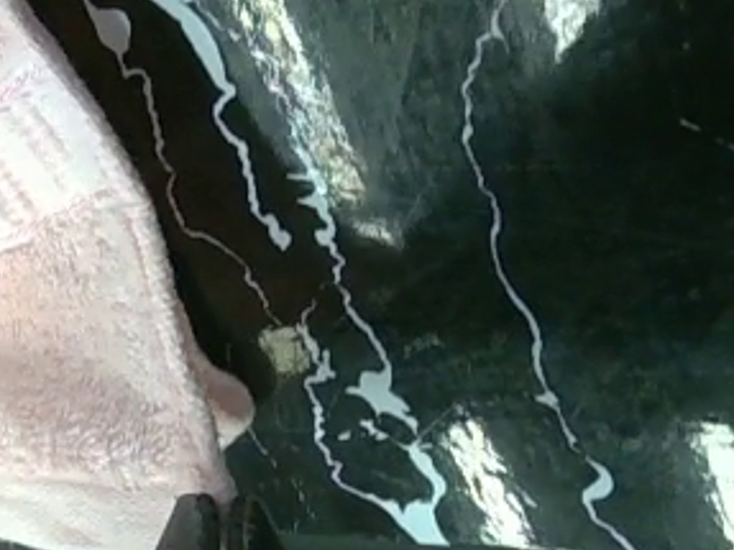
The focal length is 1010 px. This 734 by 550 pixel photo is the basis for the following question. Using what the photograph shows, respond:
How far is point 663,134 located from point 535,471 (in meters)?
0.06

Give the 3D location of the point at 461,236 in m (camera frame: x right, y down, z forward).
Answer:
(0.012, -0.005, 0.139)

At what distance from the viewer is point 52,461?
189 millimetres

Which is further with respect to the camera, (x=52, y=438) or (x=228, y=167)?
(x=52, y=438)

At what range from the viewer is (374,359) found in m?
0.16

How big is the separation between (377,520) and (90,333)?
6.3 centimetres

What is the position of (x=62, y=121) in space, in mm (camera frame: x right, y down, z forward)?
(-47, -24, 155)

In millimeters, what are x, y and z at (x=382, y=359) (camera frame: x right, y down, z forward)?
(2, 13, 159)

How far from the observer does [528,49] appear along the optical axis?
0.12 metres

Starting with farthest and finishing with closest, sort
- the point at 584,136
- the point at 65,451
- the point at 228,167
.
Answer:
the point at 65,451, the point at 228,167, the point at 584,136

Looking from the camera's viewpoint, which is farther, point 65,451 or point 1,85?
point 65,451

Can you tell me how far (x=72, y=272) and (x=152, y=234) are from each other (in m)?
0.02

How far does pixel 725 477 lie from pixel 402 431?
1.96 inches

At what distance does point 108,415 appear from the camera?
0.18m

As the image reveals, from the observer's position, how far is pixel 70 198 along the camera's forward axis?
164mm

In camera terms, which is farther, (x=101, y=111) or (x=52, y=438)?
(x=52, y=438)

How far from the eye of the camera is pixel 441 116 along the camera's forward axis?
0.426 ft

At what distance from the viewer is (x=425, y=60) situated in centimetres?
12.7

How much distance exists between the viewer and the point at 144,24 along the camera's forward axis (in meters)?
0.14

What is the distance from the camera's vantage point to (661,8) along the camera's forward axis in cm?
11.1

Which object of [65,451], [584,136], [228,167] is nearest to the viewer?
[584,136]
